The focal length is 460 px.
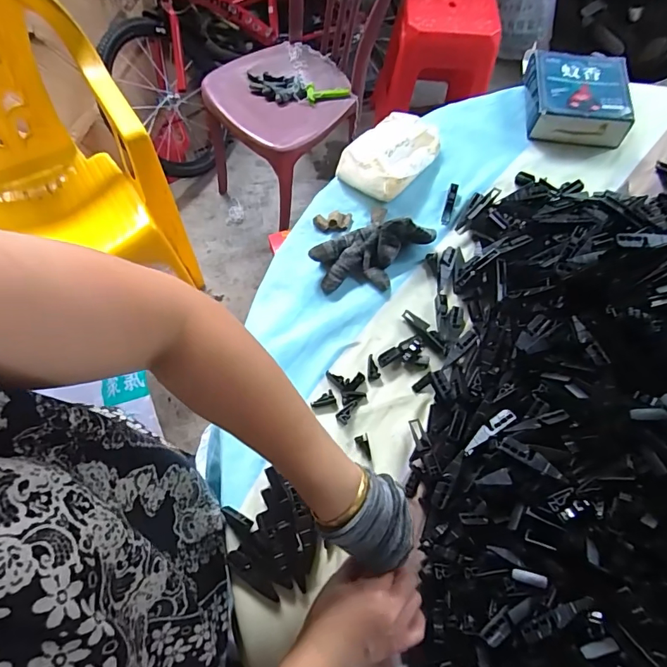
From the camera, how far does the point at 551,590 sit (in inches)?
16.11

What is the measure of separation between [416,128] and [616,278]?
1.174 ft

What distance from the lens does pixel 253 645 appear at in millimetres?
441

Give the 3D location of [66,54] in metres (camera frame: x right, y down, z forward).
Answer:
(-0.872, -0.911, 1.499)

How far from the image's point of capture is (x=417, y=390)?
0.547 metres

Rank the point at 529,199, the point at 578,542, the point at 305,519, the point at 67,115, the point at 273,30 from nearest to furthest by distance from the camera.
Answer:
the point at 578,542 → the point at 305,519 → the point at 529,199 → the point at 67,115 → the point at 273,30

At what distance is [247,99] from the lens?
1.352 meters

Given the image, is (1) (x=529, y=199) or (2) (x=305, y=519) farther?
(1) (x=529, y=199)

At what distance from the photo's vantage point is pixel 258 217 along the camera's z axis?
1.704m

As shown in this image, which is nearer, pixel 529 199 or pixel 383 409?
pixel 383 409

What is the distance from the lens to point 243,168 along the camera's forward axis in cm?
184.9

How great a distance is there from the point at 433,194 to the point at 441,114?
16.5 cm

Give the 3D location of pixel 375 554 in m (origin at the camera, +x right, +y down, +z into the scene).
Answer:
(0.036, 0.189, 0.392)

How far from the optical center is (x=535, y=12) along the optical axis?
1.981 meters

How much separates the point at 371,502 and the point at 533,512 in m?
0.165

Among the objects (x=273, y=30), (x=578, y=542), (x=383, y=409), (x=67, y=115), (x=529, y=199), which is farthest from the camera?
(x=273, y=30)

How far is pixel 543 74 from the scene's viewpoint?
0.718 m

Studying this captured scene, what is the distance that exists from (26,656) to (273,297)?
44.4 cm

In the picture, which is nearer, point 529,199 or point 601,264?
point 601,264

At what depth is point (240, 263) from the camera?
1651 millimetres

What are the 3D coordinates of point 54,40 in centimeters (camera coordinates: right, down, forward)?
(-88.7, -93.0, 145.6)

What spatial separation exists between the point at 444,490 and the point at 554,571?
0.118 meters

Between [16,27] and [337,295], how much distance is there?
112.3 centimetres
